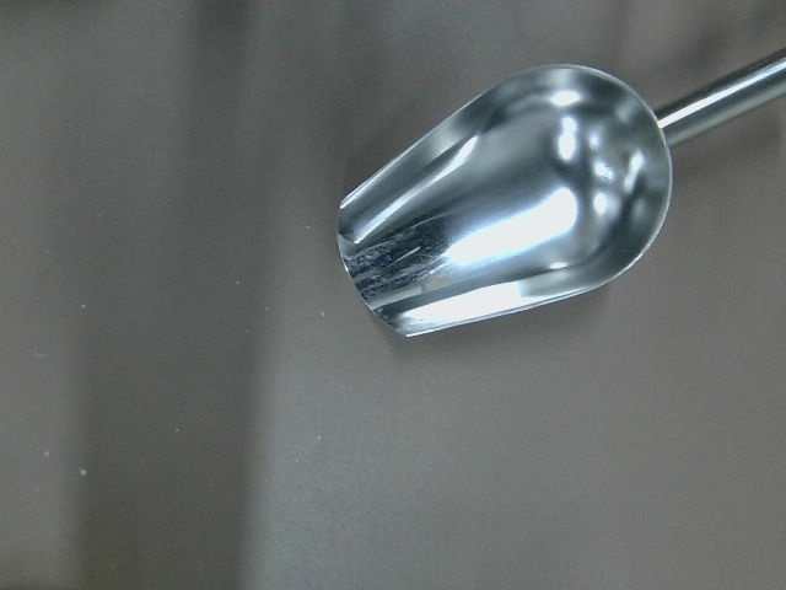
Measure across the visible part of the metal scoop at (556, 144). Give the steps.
Actual size ≈ 9.4 cm
Endpoints: (517, 75), (627, 267)
Size in pixels = √((627 - 517)² + (267 - 75)²) = 221 px
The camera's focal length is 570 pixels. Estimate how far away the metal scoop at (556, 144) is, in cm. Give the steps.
Distance = focal length × actual size / size in pixels = 570 × 9.4 / 221 = 24.2 cm
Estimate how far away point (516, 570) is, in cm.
29.6
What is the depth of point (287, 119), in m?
0.268
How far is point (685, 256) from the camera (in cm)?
28.4
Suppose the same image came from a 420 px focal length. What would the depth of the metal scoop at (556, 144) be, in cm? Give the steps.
Distance = focal length × actual size / size in pixels = 420 × 9.4 / 221 = 17.9 cm
